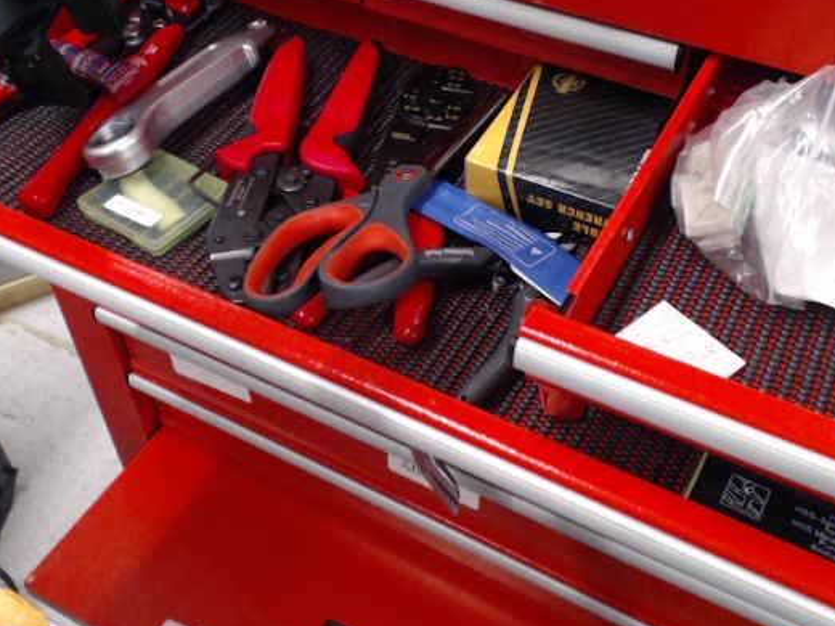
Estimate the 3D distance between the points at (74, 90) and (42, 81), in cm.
2.0
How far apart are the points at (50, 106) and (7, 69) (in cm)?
4.9
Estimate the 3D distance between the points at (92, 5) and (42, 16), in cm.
4.4
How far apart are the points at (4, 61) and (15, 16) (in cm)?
2.2
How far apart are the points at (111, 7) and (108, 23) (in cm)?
1.3
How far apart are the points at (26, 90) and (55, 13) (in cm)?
4.1
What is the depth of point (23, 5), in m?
0.445
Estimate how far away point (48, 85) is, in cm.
46.8
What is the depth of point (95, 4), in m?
0.507
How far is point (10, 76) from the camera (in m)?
0.449
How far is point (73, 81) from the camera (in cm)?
48.1
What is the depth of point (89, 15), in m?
0.516
